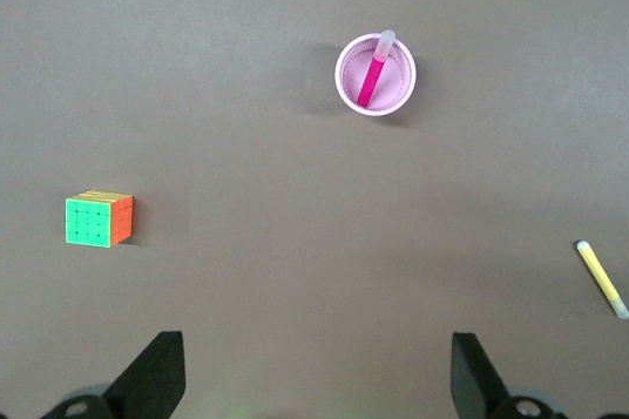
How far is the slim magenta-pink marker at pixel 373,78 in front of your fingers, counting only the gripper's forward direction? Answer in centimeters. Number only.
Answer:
39.1
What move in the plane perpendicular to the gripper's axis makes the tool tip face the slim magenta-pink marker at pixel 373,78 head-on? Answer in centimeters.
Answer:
4.1 to the right / 15.9 up
